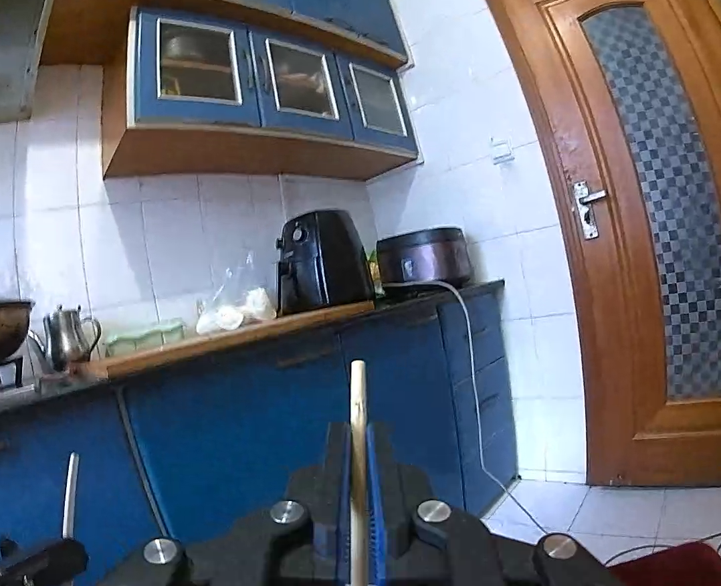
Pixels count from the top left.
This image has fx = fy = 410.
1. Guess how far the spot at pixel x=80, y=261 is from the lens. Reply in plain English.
The spot at pixel x=80, y=261 sits about 0.928 metres away.
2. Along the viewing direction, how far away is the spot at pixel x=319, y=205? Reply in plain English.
Depth: 1.571 metres.
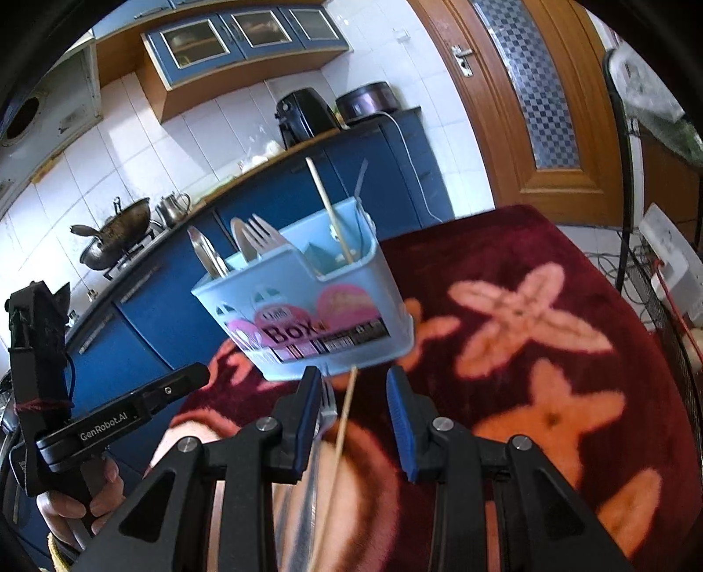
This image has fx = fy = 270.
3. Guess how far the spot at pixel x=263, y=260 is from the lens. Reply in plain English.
The spot at pixel x=263, y=260 sits about 0.204 metres away.
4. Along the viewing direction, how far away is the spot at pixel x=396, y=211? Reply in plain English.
Depth: 1.190 metres.
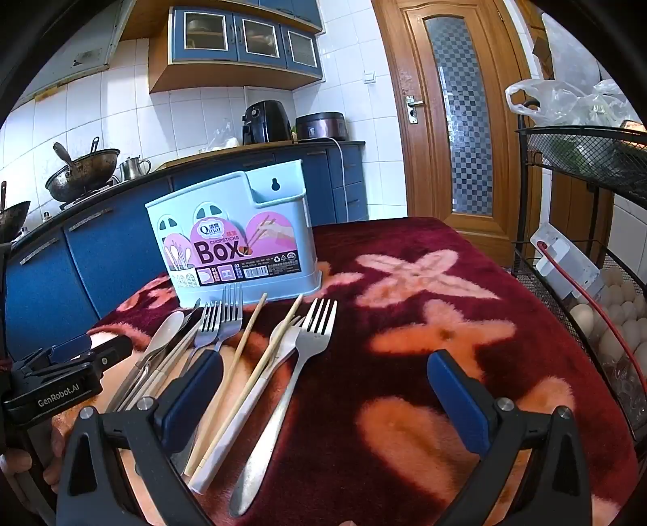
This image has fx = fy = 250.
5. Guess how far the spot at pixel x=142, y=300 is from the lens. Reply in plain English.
The spot at pixel x=142, y=300 sits about 0.325 metres away.
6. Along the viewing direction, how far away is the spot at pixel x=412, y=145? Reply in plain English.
Depth: 1.244 metres.
